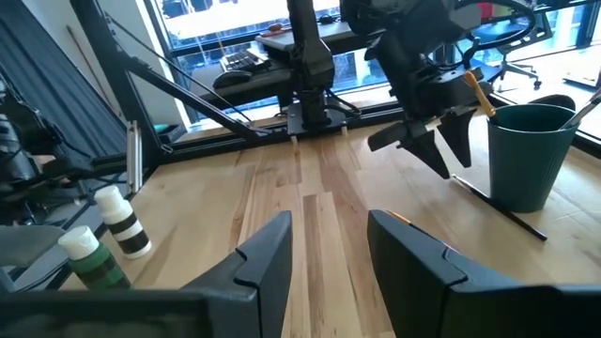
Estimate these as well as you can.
1. how far left or right do the fingers have to go to be in line with the teal round cup at (529, 144)
21.3 centimetres to the right
2. What's the along-axis gap between the gripper tips and the teal round cup at (529, 144)?
About 19.7 centimetres
